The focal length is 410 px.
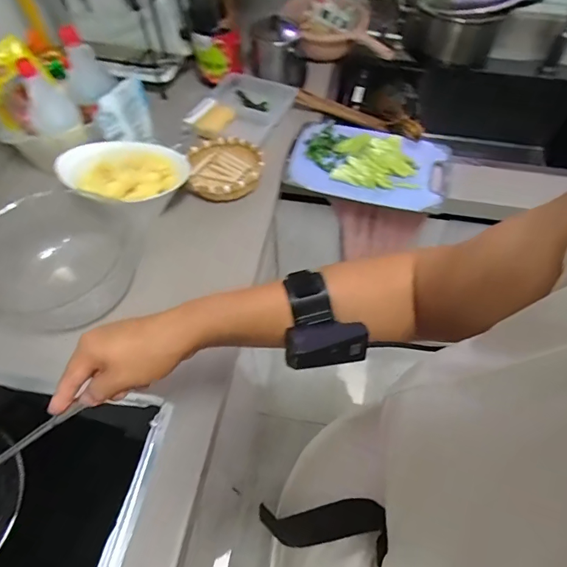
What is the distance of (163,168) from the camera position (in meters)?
0.78

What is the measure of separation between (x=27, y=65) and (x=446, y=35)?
92.7cm

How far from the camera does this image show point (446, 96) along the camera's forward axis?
3.682 ft

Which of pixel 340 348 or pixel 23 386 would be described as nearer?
pixel 340 348

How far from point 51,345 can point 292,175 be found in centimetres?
54.1

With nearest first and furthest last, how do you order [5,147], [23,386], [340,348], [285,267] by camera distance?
[340,348]
[23,386]
[5,147]
[285,267]

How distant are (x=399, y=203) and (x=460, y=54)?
23.09 inches

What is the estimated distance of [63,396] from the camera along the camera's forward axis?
0.37 m

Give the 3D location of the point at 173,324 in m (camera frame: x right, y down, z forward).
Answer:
(-0.091, 0.035, 0.344)

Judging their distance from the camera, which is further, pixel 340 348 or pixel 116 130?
pixel 116 130

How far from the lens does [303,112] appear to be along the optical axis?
985 mm

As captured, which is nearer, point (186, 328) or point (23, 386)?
point (186, 328)

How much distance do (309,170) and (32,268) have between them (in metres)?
0.54

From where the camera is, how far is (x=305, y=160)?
0.88 meters

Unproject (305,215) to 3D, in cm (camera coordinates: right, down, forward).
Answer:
(5.2, -15.5, 97.2)

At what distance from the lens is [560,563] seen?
0.520 ft

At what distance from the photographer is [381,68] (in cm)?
106.6

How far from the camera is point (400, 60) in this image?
41.70 inches

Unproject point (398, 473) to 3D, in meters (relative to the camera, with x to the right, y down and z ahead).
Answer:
(0.069, 0.114, 0.237)

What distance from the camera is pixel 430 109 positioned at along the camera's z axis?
1.17 meters

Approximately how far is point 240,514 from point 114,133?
1016 mm

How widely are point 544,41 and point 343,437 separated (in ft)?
4.13

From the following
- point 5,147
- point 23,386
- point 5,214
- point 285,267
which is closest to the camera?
point 23,386
